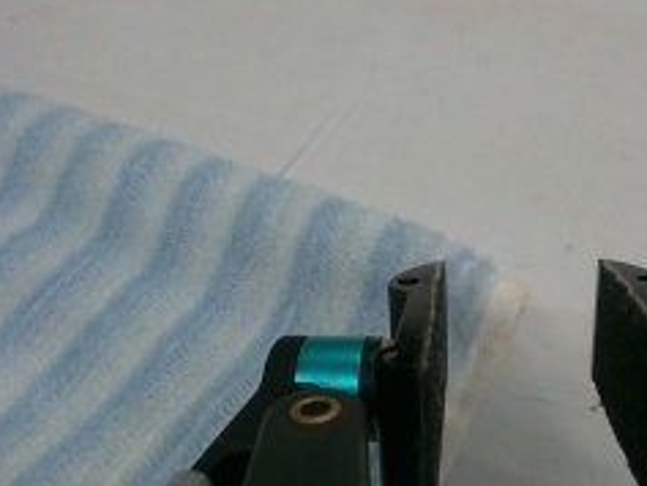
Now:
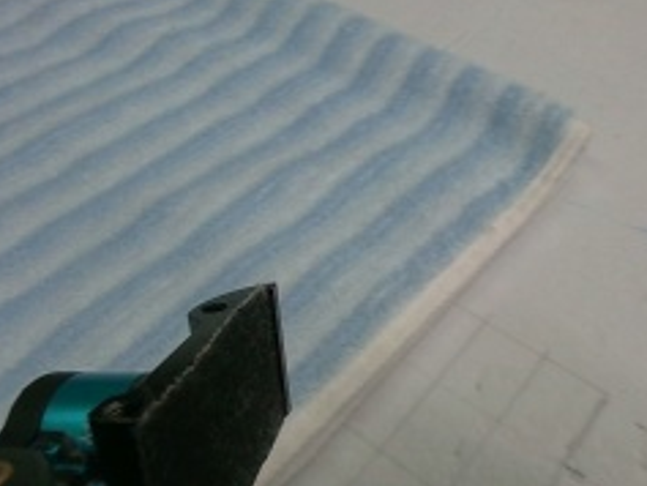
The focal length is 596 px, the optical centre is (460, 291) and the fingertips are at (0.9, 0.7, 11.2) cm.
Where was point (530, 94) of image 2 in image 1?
[422, 236]
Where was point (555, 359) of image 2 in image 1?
out of view
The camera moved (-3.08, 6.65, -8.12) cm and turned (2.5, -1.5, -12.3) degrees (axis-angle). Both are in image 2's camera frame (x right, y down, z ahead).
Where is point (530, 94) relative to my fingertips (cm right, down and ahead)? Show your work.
Match in image 1: (422, 236)
Lens distortion: small
With the camera's turn undone = (422, 236) rotated by (-2.5, 1.5, 12.3) degrees = (447, 257)
Disparity in y = 257 - 94 = 163 px
Pixels from centre = 257 - 291 = -34 px
Depth = (focal length × move down - pixels from centre × move ahead) / disparity = (596 × 6.65 - (-34) × (-8.12)) / 163 = (3963.4 - 276.08) / 163 = 3687.32 / 163 = 22.6 cm
Right of the camera = (x - centre x) × depth / focal length = (530 - 460) × 22.6 / 596 = 2.7 cm
Down from the camera = (y - centre y) × depth / focal length = (94 - 291) × 22.6 / 596 = -7.5 cm
From the fingertips = (right, down, depth) - fingertips = (2.7, -7.5, 22.6) - (0.9, 0.7, 11.2) = (1.8, -8.2, 11.4) cm
If I closed now, would that point be between the fingertips? no
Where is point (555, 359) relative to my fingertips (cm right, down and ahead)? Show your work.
Match in image 1: out of view, so can't triangulate
Depth by eye ≈ 16.6 cm
Right of the camera = (x - centre x) × depth / focal length = (555 - 460) × 16.6 / 596 = 2.6 cm
Down from the camera = (y - centre y) × depth / focal length = (359 - 291) × 16.6 / 596 = 1.9 cm
From the fingertips = (right, down, depth) - fingertips = (2.6, 1.9, 16.6) - (0.9, 0.7, 11.2) = (1.7, 1.2, 5.4) cm
If I closed now, would that point be between the fingertips? no
